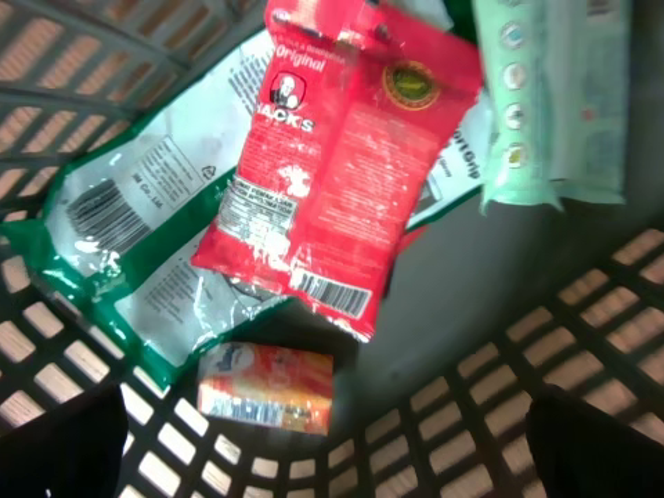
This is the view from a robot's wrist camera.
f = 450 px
(1) Say the robot moves its gripper 19 centimeters forward in the direction it's pointing. Would the fingertips end up past where they'd be level with the basket at x=18, y=78?
Solution: yes
(2) Would a straight-line move of 10 centimeters from the gripper's fingertips be enough to reach the red packet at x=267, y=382?
Solution: no
(3) To bring the red packet over to the basket at x=18, y=78, does the robot need to move it down or up in the image?
Solution: up
(4) Left or right: which way does the basket at x=18, y=78 travel to reach the red packet in this shot?
Solution: right
